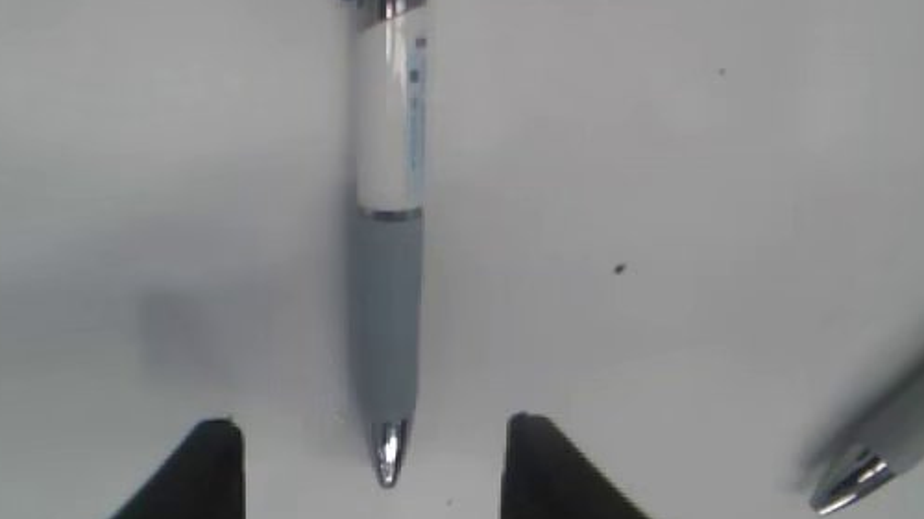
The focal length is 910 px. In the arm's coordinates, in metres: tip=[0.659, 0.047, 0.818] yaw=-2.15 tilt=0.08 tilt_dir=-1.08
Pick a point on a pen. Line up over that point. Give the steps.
Pen: pixel (900, 433)
Going straight down, the gripper lands at: (362, 346)
Error right in the picture ≈ 0.104 m
Error up in the picture ≈ -0.019 m
Picture right, in the arm's axes = (cos(yaw), sin(yaw)) = (cos(-2.15), sin(-2.15)) = (-0.547, -0.837)
Picture up, in the arm's axes = (-sin(yaw), cos(yaw)) = (0.837, -0.547)
Move = error right · picture right + error up · picture up = 0.104 · (-0.547, -0.837) + (-0.019) · (0.837, -0.547) = (-0.073, -0.077) m
Goal = tip + move = (0.659, 0.047) + (-0.073, -0.077) = (0.586, -0.030) m
Length of the move = √((-0.073)² + (-0.077)²) = 0.106 m
Lined up before moving (within 0.02 m)? 0.106 ≥ 0.02, so no
